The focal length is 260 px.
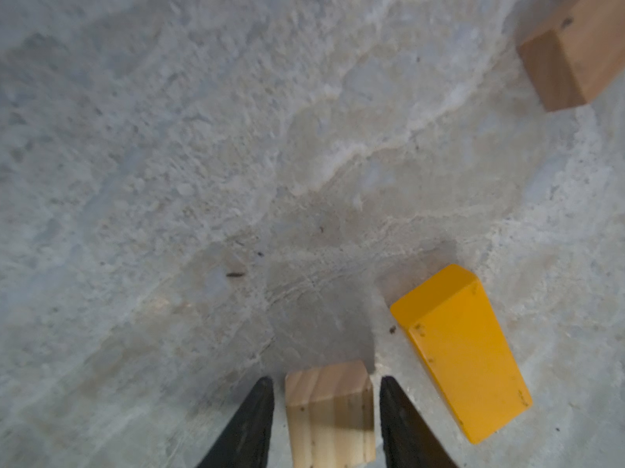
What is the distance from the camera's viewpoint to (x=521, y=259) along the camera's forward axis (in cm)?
9.7

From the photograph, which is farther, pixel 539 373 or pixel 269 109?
pixel 539 373

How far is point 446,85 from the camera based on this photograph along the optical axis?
80 millimetres

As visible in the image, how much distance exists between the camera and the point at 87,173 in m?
0.075

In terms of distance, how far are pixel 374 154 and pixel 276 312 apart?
5.9 centimetres

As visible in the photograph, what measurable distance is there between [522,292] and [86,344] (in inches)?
6.15

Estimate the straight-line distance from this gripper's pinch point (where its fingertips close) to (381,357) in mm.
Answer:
22

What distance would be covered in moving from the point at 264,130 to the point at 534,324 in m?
0.128

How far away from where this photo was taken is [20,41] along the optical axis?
0.068 meters

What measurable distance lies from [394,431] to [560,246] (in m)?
0.093

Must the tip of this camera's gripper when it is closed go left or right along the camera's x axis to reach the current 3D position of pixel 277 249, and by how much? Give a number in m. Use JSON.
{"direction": "left", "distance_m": 0.017}

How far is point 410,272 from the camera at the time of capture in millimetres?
93

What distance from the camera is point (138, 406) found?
92 mm

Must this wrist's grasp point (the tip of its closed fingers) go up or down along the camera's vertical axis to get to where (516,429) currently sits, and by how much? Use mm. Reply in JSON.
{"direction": "down", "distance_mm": 35}

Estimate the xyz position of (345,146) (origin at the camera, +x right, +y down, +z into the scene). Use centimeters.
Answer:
(1.1, -2.5, 8.1)

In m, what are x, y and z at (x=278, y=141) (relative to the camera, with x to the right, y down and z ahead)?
(-0.010, -0.025, 0.079)

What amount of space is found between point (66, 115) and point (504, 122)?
129 millimetres

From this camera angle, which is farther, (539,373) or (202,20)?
(539,373)

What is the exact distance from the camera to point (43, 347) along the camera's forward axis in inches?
3.30

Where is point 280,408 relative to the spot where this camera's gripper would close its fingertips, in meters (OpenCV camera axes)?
(-0.018, 0.009, 0.004)

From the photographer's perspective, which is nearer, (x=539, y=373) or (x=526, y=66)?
(x=526, y=66)

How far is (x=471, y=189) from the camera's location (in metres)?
0.089

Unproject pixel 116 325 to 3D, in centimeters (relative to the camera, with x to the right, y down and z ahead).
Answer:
(-6.1, 2.7, 8.5)

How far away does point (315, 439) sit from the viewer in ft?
0.270

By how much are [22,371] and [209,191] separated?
7.8 centimetres
